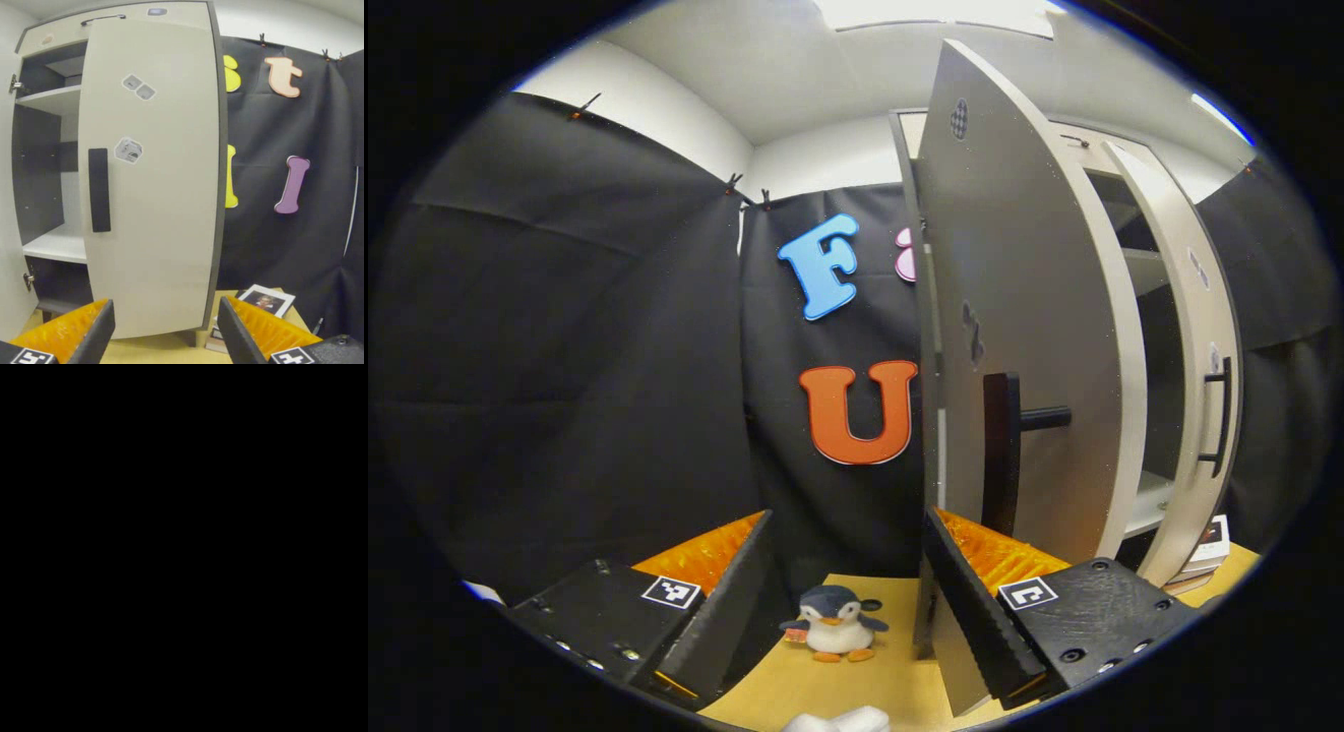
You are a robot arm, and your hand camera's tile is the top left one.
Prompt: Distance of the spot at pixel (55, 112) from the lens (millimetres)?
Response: about 561 mm

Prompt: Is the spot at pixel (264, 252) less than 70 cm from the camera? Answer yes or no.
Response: no

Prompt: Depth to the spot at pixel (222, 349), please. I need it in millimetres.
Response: about 457 mm

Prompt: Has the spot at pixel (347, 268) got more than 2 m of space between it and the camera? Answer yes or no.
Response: no

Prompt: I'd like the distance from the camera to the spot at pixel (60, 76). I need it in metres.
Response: about 0.573 m

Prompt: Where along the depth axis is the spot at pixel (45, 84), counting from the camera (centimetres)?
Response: about 50.7 cm

